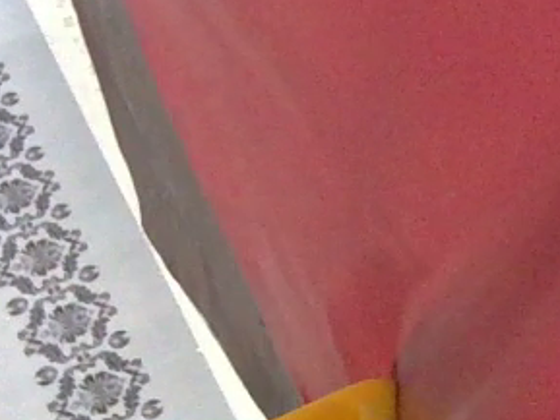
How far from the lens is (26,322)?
2.052 ft

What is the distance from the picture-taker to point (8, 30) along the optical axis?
729mm

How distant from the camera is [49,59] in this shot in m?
0.72

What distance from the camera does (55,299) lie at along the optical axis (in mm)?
634

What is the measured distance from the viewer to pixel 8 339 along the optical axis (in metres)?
0.62

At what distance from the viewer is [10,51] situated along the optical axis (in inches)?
28.33

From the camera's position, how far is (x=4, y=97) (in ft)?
2.30
